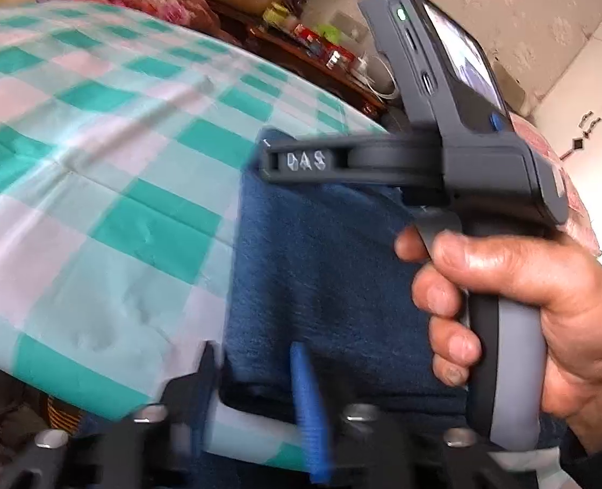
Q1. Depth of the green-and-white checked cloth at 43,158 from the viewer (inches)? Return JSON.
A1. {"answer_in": 6.0}

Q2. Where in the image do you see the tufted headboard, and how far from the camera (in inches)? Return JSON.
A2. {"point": null, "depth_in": null}

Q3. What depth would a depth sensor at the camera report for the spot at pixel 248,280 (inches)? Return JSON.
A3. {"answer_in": 6.5}

